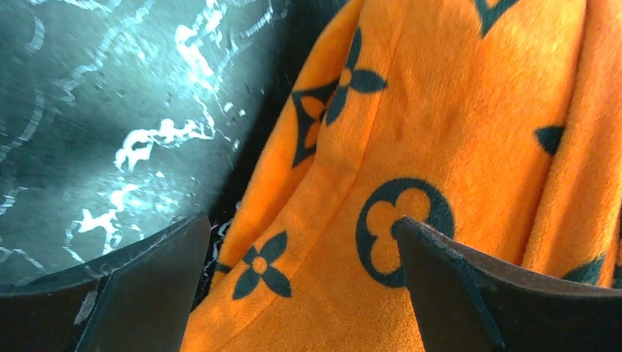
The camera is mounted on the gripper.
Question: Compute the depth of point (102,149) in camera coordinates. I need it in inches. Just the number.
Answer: 7.1

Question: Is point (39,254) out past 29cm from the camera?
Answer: no

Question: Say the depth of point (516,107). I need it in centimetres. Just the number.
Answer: 16.2

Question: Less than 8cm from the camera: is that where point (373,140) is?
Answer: no

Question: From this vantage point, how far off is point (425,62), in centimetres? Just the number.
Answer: 17.5

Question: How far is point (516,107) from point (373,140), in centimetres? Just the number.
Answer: 7.5

